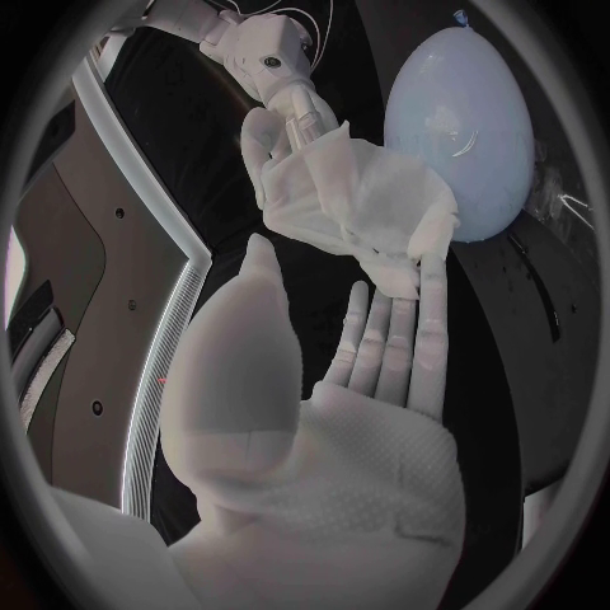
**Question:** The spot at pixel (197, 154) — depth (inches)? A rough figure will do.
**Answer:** Roughly 37 in.

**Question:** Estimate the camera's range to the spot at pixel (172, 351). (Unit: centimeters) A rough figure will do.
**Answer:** About 105 cm.

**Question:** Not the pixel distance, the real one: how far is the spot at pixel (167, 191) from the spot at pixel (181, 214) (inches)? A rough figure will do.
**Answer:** They're about 9 in apart.

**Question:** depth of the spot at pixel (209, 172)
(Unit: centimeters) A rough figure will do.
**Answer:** 104 cm, roughly.

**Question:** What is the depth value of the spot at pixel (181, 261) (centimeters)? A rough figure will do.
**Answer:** Estimated at 121 cm.

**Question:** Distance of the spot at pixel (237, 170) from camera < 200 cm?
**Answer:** yes

